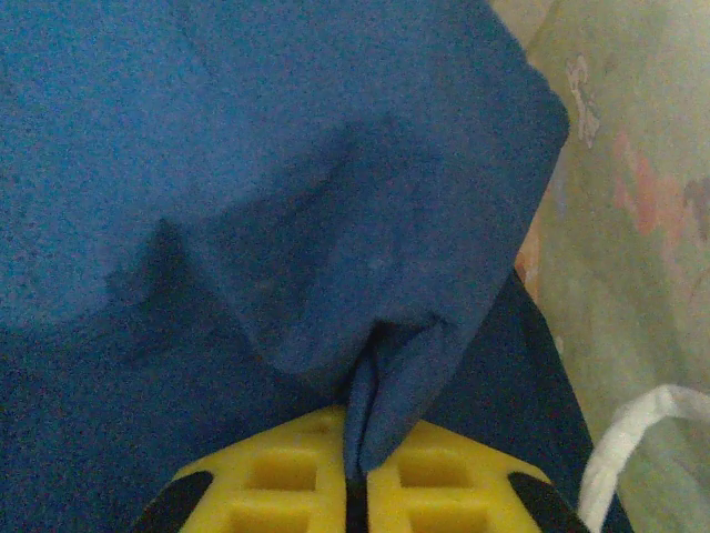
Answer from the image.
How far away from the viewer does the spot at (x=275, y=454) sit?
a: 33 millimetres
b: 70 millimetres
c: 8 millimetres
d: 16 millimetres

b

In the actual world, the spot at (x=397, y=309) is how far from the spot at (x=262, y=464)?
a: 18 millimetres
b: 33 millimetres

b

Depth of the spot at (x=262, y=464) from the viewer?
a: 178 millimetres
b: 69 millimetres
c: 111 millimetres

b

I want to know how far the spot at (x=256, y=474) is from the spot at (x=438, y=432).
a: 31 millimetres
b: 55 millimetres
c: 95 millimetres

a

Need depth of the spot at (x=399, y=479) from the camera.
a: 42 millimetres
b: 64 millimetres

b

